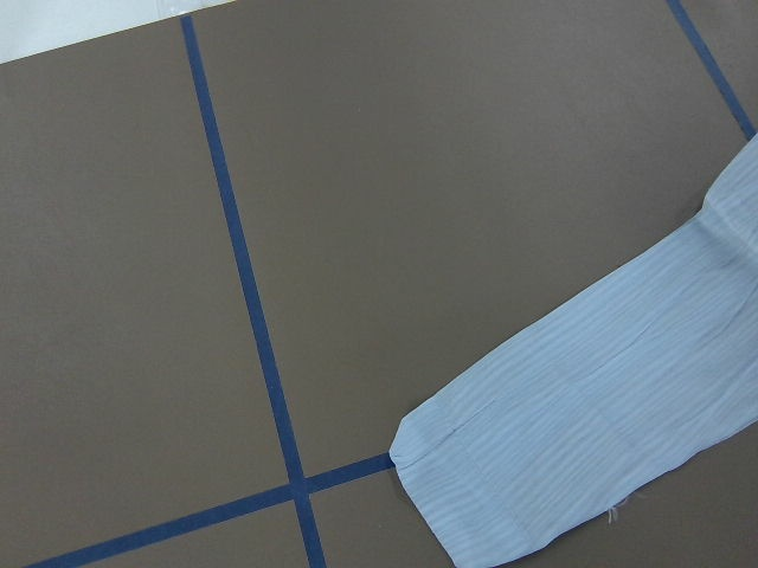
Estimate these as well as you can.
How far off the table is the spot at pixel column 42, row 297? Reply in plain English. The spot at pixel column 42, row 297 is 0 mm above the table.
